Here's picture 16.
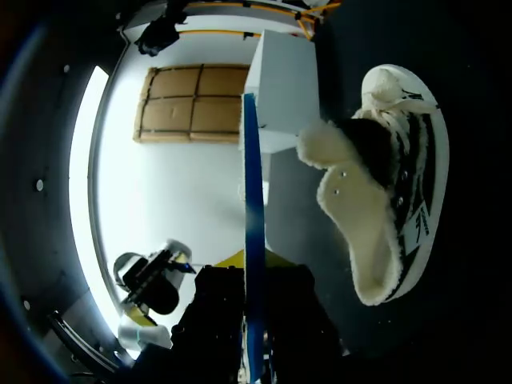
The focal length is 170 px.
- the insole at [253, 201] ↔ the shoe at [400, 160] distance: 10 cm
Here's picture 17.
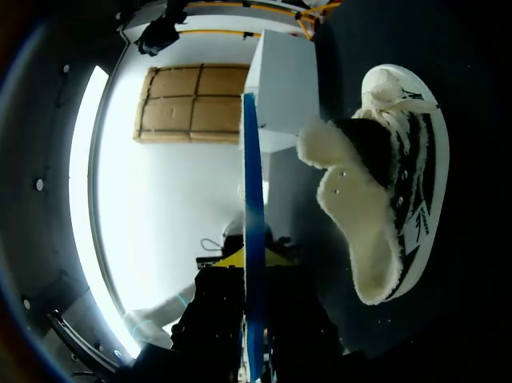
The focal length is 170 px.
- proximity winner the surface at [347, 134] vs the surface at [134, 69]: the surface at [347, 134]
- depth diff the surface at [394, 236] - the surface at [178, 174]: -134 cm
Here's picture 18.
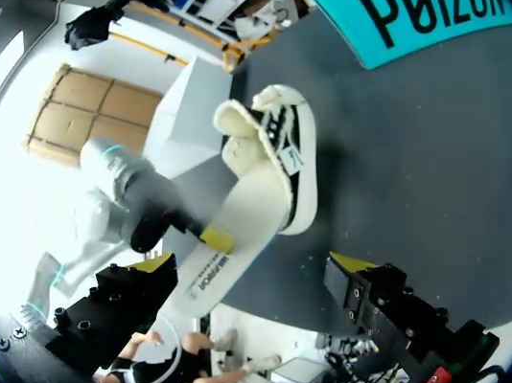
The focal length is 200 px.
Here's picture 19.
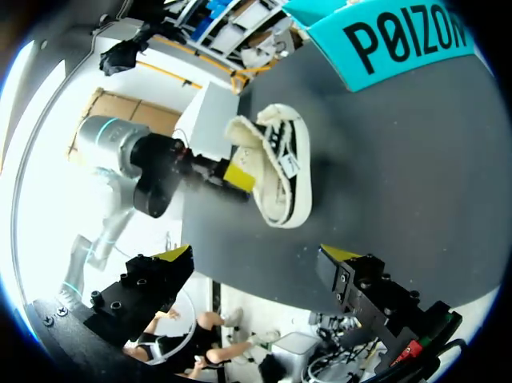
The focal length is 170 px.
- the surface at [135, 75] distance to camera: 129 cm
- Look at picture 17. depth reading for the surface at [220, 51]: 132 cm
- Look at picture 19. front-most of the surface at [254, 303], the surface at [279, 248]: the surface at [279, 248]
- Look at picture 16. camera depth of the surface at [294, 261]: 42 cm
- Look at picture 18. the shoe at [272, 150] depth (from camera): 24 cm
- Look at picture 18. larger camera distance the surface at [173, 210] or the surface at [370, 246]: the surface at [173, 210]
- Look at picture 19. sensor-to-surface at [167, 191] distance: 21 cm
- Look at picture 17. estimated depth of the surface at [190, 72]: 125 cm
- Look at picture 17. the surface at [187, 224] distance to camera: 146 cm
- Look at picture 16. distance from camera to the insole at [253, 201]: 8 cm
